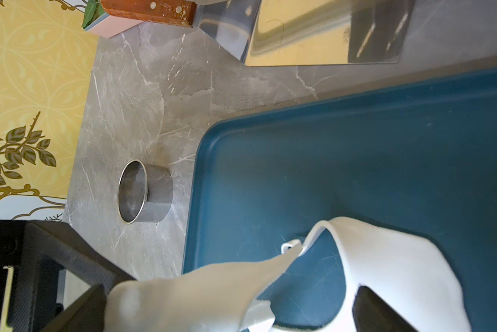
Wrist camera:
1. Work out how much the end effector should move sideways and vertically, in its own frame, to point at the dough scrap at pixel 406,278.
Right by 9.1 cm / down by 2.3 cm.
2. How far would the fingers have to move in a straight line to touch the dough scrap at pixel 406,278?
9.8 cm.
